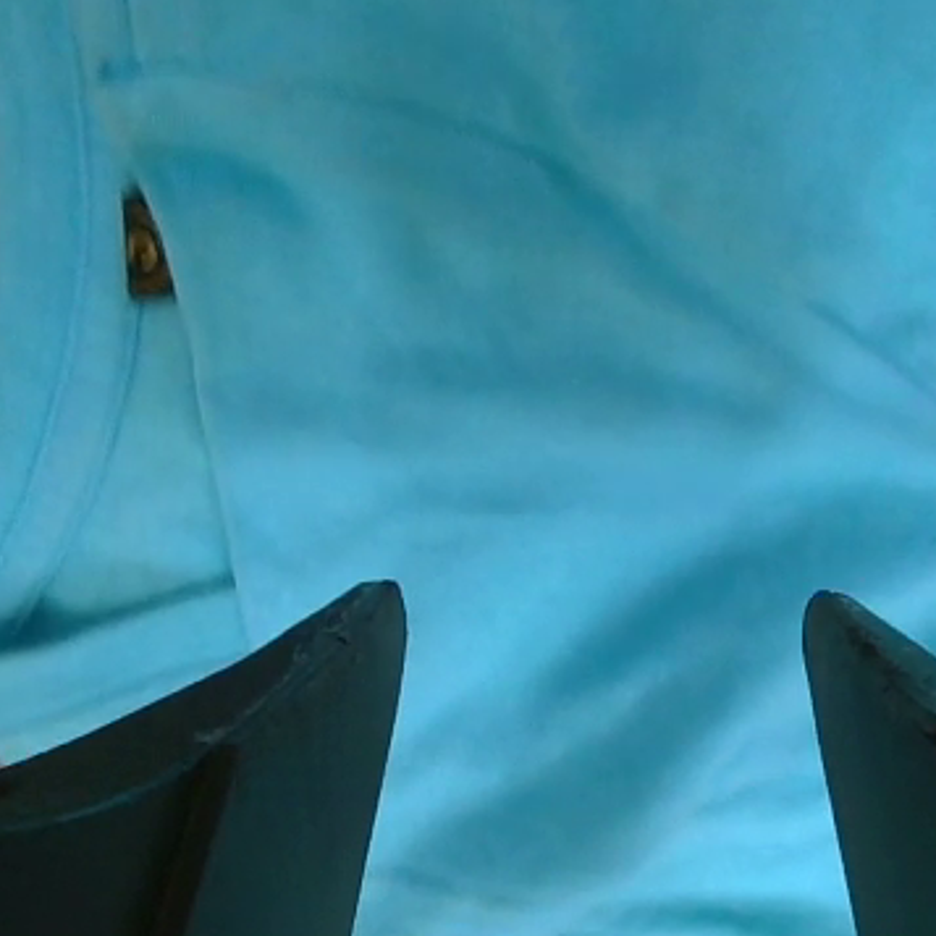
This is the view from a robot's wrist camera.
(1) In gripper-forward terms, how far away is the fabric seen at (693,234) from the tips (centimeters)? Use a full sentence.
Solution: The fabric seen at (693,234) lies ahead of the gripper tips, along the gripper axis, by 5.6 cm.
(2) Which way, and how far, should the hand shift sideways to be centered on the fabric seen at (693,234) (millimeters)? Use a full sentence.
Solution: The horizontal offset in the image from the tool tip to the fabric seen at (693,234) is 14 mm to the right.
